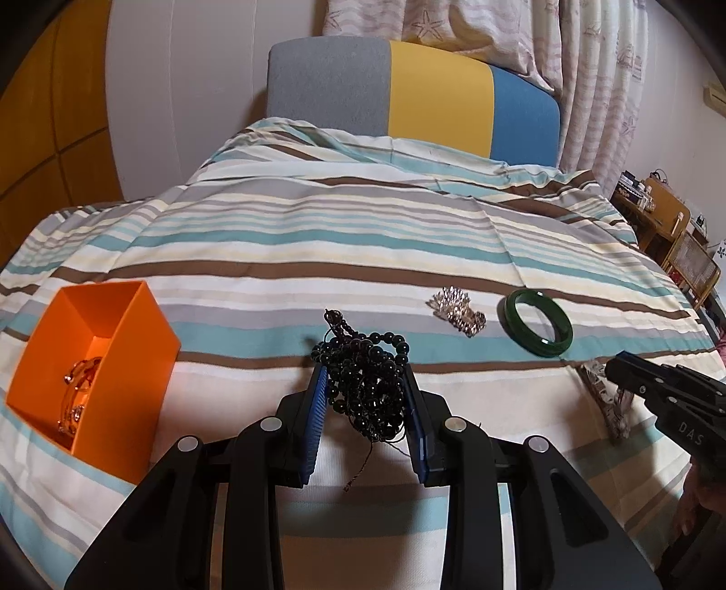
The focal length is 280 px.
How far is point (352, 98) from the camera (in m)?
0.675
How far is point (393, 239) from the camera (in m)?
0.264
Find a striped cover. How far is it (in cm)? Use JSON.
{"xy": [301, 220], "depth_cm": 27.2}
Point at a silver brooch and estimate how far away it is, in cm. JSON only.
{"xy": [449, 304], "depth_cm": 20.8}
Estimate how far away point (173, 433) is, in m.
0.115
